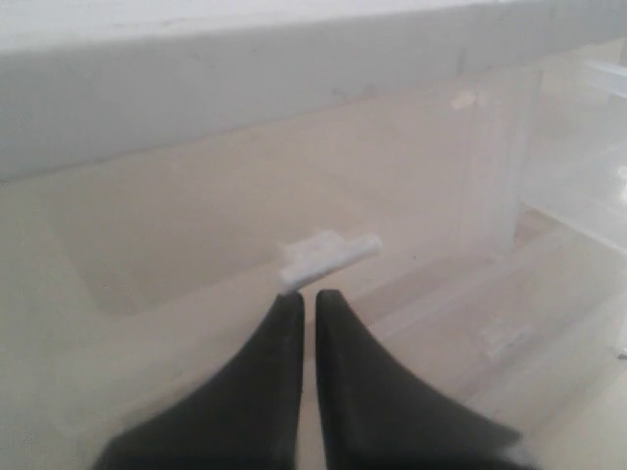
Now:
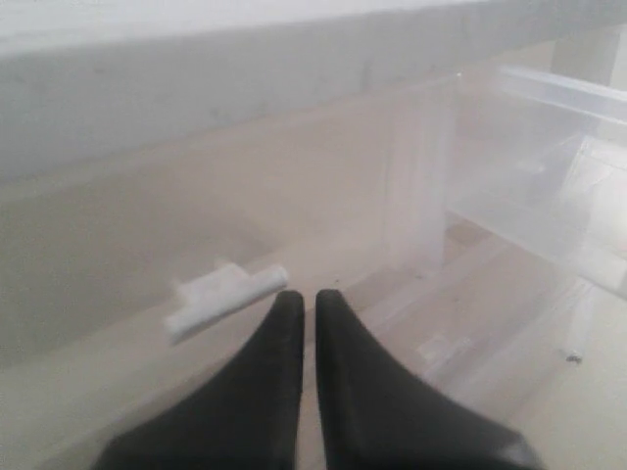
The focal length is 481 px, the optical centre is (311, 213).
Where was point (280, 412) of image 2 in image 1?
on the gripper
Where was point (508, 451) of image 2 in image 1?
on the gripper
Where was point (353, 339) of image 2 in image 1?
on the gripper
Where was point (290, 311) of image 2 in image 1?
on the gripper
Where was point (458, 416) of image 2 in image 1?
on the gripper
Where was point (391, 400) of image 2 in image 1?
on the gripper
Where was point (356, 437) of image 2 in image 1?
on the gripper
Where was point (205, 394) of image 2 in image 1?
on the gripper
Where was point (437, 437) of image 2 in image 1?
on the gripper
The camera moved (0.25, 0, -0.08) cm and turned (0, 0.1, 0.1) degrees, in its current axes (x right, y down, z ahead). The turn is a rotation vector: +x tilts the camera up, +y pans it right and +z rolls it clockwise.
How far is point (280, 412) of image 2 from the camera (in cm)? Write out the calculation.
Match in image 1: it moves with the camera, so can't triangulate
Depth by eye: about 6.6 cm
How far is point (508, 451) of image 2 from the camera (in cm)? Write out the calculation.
Match in image 1: it moves with the camera, so can't triangulate
Depth by eye: about 5.0 cm
